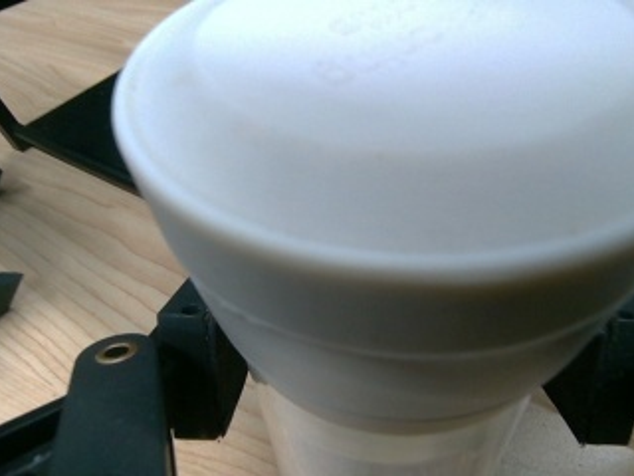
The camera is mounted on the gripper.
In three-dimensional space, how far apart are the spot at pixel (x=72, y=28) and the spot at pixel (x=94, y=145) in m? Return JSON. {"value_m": 0.219}
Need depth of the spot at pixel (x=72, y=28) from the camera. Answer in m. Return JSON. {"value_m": 0.388}
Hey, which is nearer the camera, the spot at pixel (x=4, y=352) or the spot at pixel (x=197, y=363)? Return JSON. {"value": "spot at pixel (x=197, y=363)"}
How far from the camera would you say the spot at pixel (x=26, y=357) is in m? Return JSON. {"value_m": 0.162}
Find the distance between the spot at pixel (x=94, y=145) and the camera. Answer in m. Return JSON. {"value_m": 0.240}
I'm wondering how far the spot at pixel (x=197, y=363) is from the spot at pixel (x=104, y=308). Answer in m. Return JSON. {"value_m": 0.118}
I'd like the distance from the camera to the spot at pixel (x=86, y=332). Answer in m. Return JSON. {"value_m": 0.167}
